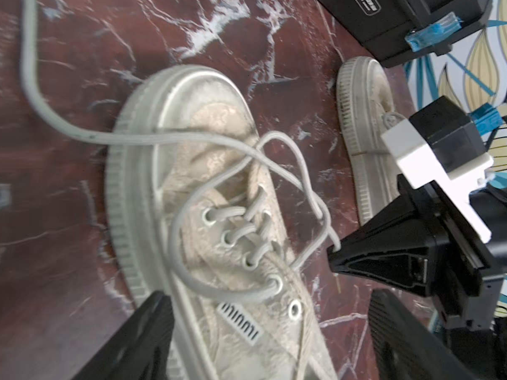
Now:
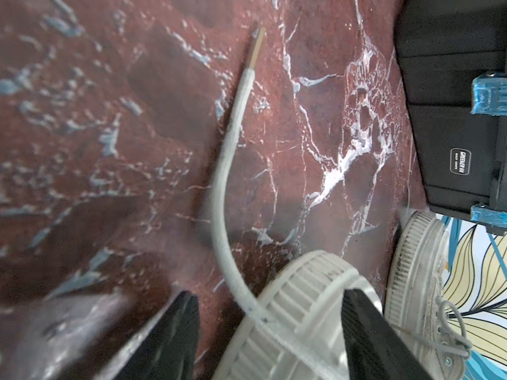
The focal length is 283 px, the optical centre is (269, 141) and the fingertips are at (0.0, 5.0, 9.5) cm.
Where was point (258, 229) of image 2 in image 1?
[119, 71]
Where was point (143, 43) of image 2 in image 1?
out of view
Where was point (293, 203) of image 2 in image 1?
[155, 54]
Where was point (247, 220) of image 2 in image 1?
[102, 64]
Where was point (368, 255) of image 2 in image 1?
[295, 102]
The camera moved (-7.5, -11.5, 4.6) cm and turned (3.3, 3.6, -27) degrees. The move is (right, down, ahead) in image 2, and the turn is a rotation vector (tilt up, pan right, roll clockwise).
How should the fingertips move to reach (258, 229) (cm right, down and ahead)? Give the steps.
In image 1: (119, 71)
Lens distortion: small
With the camera's turn undone = (119, 71) rotated by (-3.3, -3.6, 27) degrees = (145, 21)
Parallax in y = 21 - 229 = -208 px
Pixels from centre = 21 - 141 = -120 px
Depth = (focal length * move down - pixels from centre * move ahead) / parallax = (283 * (-11.5) - (-120) * 4.6) / (-208) = (-3254.5 - (-552)) / (-208) = -2702.5 / (-208) = 13.0 cm
Right of the camera ≈ -0.5 cm
Down from the camera ≈ 3.8 cm
Offset = (right, down, depth) - fingertips = (-0.5, 3.8, 13.0) - (0.0, 5.0, 9.5) = (-0.5, -1.2, 3.5) cm
If I closed now, would that point be between the fingertips? no
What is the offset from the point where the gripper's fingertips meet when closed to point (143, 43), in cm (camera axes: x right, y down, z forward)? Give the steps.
In image 1: out of view, so can't triangulate
Estimated depth ≈ 8.6 cm
Right of the camera ≈ -3.8 cm
Down from the camera ≈ -2.8 cm
Offset = (right, down, depth) - fingertips = (-3.8, -2.8, 8.6) - (0.0, 5.0, 9.5) = (-3.8, -7.8, -0.9) cm
If I closed now, would that point be between the fingertips? no
